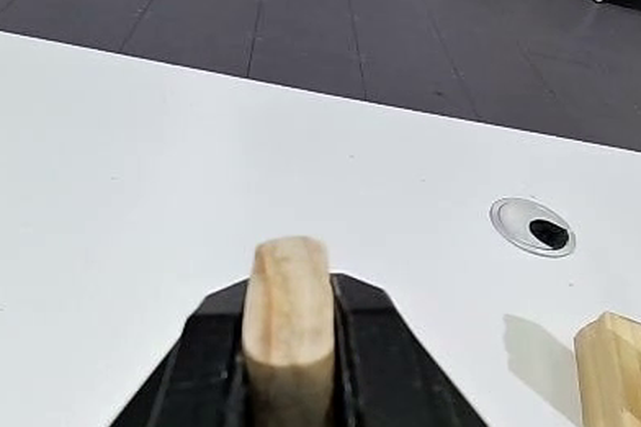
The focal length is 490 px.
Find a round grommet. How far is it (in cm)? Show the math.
Pixel: (532, 226)
Opposite edges: (491, 209), (574, 245)
Size in the image = √((574 − 491)² + (245 − 209)²) = 90 px
Real size ≈ 5.9 cm
Depth = focal length × real size ÷ size in the image = 490 × 5.9 ÷ 90 = 32.1 cm
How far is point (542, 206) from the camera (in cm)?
35.8
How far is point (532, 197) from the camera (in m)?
0.36
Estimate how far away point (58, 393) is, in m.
0.20
